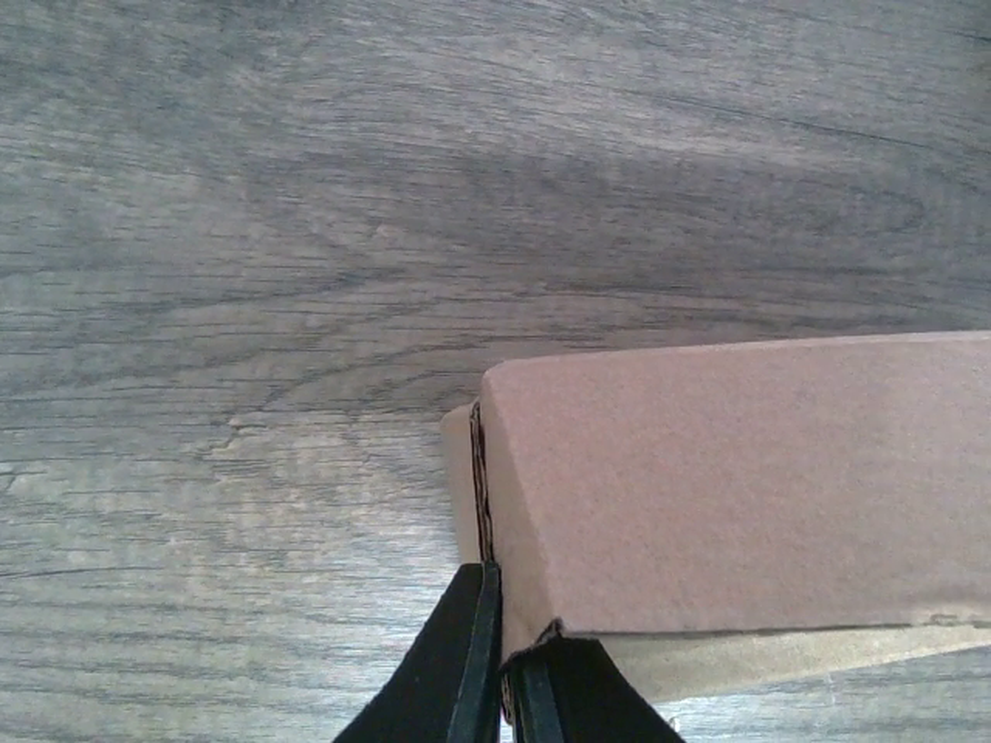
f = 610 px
Prompt: What direction, left or right, puts the gripper in line with the paper box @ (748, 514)?
Response: right

Prompt: At what distance from the camera does the paper box appear? I need it in inches.
Response: 3.5 inches

Prompt: According to the camera on the gripper, do we move up or down to point at the paper box?
Response: up

